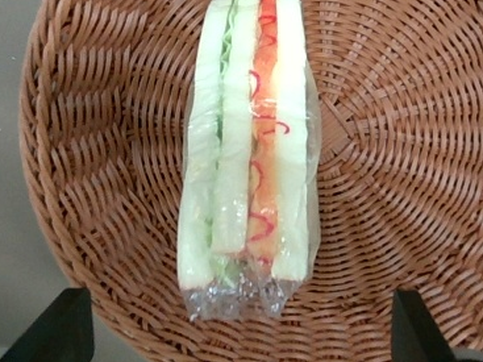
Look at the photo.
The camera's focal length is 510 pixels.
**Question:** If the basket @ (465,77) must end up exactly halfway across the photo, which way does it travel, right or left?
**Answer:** left

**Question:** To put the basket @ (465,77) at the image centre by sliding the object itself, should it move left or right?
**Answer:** left

